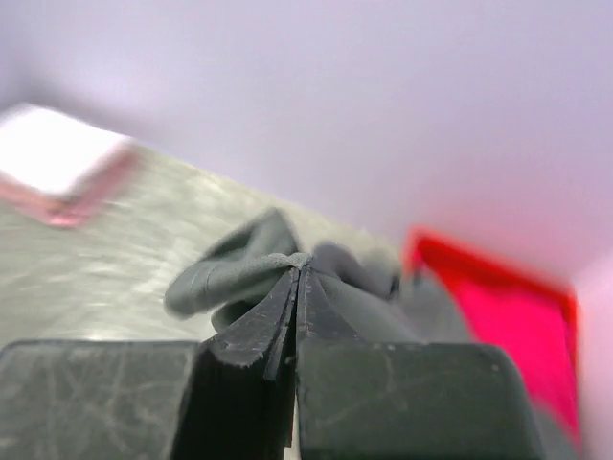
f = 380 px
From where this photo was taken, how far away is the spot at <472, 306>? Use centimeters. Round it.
59 cm.
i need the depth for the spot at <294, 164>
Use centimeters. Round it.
70 cm.
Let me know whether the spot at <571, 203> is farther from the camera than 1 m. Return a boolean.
False
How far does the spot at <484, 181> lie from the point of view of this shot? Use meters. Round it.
0.57 m.
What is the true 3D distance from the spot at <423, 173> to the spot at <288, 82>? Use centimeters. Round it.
26 cm.
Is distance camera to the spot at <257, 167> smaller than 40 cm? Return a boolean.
False
